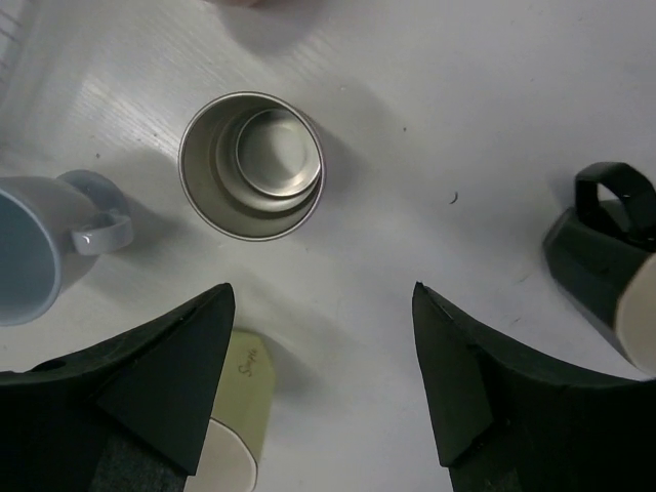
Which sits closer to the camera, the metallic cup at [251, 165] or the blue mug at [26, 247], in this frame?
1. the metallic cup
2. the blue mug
2.

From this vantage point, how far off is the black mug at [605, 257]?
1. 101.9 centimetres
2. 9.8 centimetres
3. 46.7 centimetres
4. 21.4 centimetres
4.

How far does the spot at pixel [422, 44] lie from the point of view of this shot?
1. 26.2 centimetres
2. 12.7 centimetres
1.

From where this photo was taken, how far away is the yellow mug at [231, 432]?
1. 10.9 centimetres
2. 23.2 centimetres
2.

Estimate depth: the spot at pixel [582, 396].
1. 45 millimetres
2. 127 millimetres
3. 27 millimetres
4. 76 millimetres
1.

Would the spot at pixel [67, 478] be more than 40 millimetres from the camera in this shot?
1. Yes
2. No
1.

